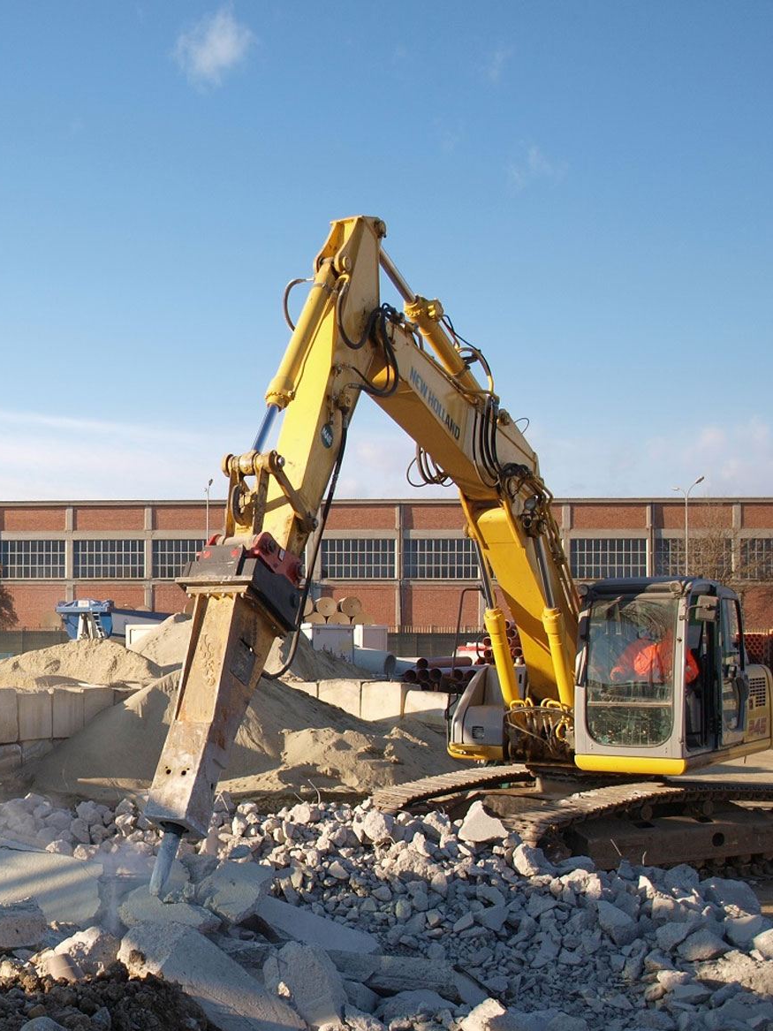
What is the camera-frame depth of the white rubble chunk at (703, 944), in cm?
641.4
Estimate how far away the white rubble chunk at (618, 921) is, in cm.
662.5
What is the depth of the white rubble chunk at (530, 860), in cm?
743.0
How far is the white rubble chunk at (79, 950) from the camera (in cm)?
455.5
